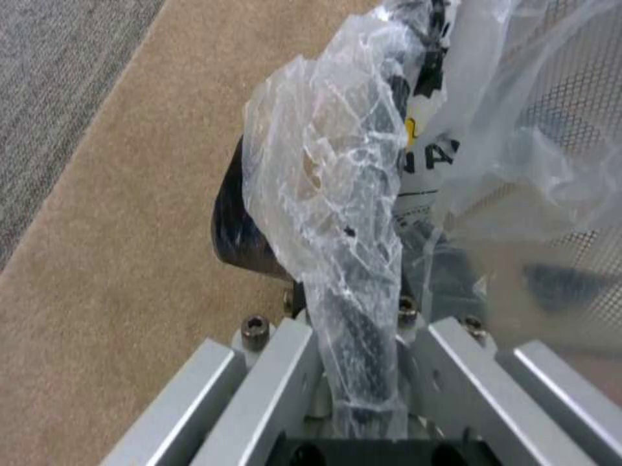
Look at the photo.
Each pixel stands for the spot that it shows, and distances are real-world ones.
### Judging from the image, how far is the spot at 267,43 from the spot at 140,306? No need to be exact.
roughly 32 cm

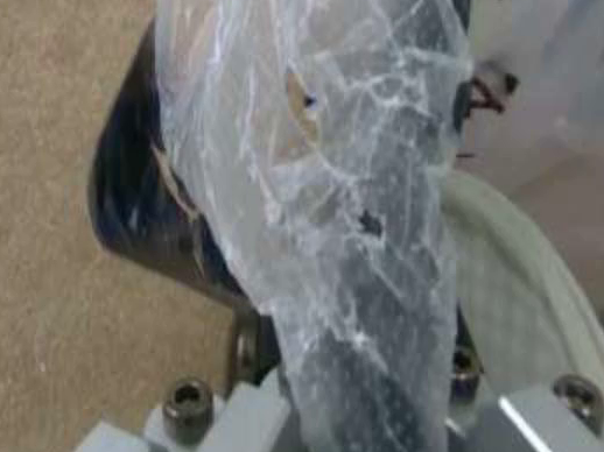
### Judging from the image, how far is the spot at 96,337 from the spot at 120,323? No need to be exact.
roughly 2 cm

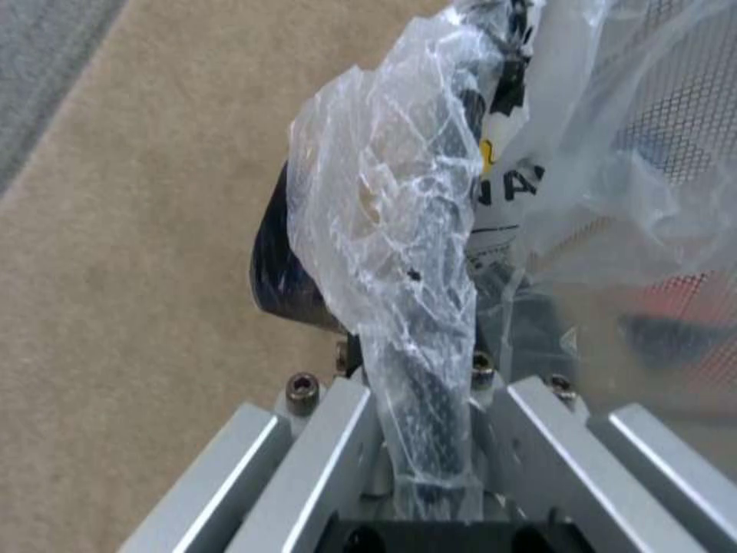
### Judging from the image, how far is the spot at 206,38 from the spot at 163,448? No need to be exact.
roughly 37 cm

